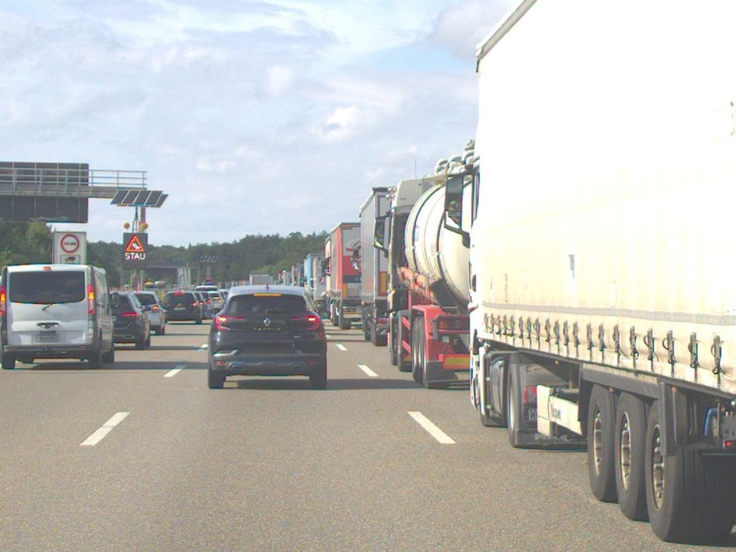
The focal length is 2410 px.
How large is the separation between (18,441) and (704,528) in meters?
11.2

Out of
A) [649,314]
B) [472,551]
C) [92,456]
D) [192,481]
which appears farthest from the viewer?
[92,456]

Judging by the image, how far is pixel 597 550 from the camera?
1382cm

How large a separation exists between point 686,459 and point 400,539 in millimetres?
1842

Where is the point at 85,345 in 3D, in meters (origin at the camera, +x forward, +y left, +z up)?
(44.07, 5.19, -1.26)

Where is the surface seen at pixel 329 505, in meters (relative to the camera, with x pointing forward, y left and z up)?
(16.80, 0.27, -1.59)

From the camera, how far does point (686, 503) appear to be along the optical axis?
14.1m

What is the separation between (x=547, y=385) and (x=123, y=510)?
659 cm

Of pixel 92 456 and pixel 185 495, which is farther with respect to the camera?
pixel 92 456

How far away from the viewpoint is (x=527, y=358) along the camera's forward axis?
79.0 feet

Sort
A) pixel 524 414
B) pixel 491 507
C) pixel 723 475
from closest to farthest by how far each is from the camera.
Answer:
pixel 723 475 → pixel 491 507 → pixel 524 414

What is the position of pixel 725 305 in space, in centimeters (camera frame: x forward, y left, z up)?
(1176, -174, -14)

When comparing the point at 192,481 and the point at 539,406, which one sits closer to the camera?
the point at 192,481

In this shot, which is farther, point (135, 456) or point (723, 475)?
point (135, 456)

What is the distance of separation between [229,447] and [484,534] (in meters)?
7.98

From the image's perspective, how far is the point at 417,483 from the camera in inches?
732

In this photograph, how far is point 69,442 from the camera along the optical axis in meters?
23.6

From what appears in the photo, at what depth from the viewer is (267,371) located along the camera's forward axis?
117ft

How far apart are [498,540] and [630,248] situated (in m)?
2.27

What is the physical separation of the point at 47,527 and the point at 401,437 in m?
9.45

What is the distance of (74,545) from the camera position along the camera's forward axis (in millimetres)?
14255

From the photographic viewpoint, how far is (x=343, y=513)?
1612cm

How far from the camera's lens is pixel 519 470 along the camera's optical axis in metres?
19.8
